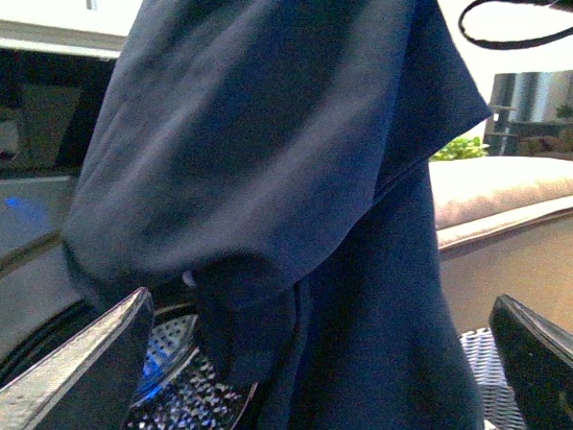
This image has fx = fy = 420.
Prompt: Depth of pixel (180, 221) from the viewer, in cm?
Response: Estimated at 18.2 centimetres.

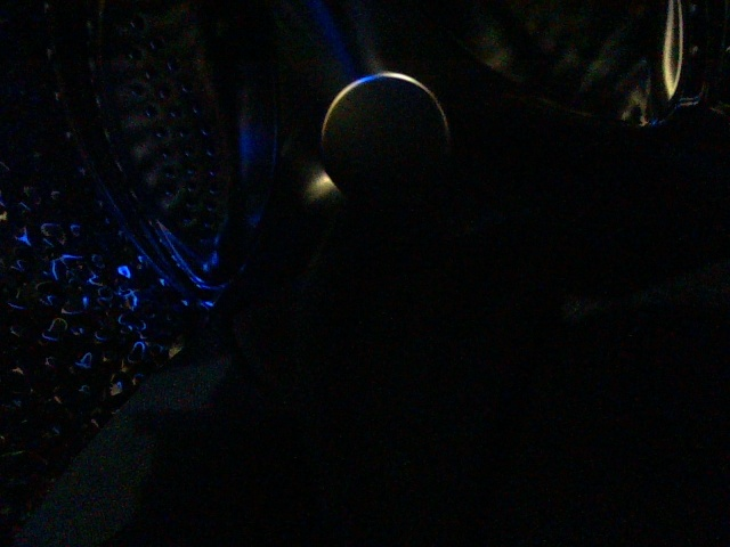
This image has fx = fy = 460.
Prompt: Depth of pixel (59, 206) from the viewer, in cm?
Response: Estimated at 34.4 centimetres.

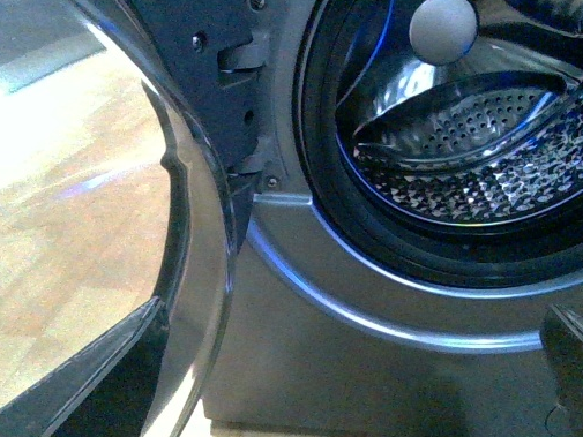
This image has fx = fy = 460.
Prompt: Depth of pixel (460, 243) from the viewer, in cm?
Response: Estimated at 50.2 centimetres.

